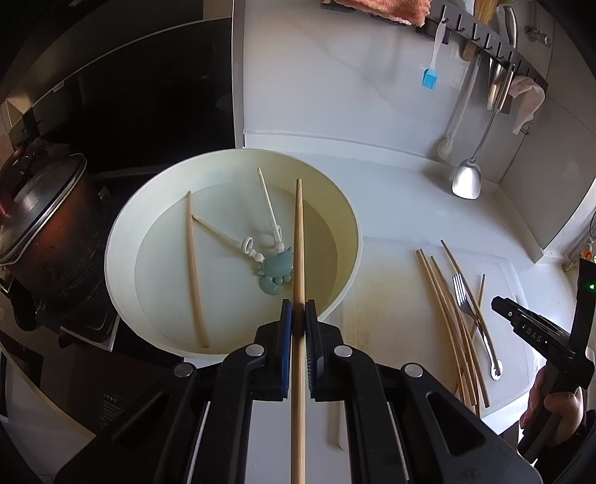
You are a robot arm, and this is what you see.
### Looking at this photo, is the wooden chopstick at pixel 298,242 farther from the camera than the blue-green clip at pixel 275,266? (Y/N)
N.

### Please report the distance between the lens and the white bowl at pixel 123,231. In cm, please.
22.3 centimeters.

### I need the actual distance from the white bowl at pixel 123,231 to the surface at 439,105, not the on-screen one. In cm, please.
62.5 centimeters.

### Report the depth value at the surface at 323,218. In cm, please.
31.5 centimeters.

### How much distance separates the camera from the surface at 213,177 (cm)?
33.2 centimeters.

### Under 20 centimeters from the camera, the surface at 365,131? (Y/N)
N.

